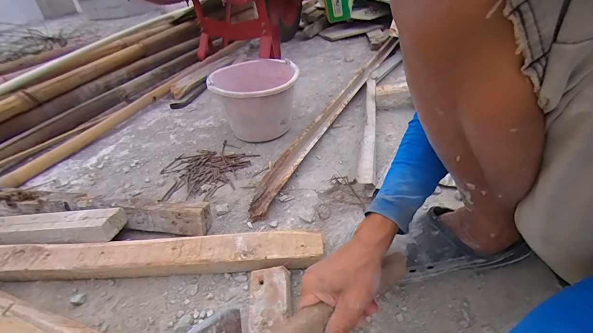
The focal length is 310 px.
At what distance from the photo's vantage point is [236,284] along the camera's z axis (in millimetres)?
482

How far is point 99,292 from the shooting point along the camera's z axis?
49.8 centimetres

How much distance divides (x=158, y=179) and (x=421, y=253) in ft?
1.927

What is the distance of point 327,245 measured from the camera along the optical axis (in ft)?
1.713

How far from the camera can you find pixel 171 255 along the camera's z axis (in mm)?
495

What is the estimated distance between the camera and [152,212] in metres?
0.558

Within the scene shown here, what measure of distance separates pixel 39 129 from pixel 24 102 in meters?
0.161

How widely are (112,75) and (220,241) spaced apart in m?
1.048

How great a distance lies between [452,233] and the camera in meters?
0.414

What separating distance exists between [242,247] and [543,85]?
428 mm

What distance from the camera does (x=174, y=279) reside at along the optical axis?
49.7 centimetres

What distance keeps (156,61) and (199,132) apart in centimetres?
72.5

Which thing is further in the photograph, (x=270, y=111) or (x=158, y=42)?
(x=158, y=42)

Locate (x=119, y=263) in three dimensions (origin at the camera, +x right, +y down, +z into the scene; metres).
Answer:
(-0.287, 0.157, 0.495)

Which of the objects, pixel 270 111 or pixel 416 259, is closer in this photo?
pixel 416 259

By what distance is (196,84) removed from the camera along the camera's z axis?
116.5 cm

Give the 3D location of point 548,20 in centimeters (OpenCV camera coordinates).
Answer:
(12.3, -7.1, 14.9)

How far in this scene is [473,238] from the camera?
0.398 metres

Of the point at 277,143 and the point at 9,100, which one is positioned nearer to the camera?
the point at 277,143

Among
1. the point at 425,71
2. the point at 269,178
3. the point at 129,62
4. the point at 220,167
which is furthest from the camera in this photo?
the point at 129,62

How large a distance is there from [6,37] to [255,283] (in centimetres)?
227.7

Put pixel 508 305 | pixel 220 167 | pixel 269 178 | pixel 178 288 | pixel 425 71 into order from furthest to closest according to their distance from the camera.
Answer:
1. pixel 220 167
2. pixel 269 178
3. pixel 178 288
4. pixel 508 305
5. pixel 425 71

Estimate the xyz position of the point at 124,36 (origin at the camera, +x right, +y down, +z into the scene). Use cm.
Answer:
(-79.4, -60.2, 141.3)
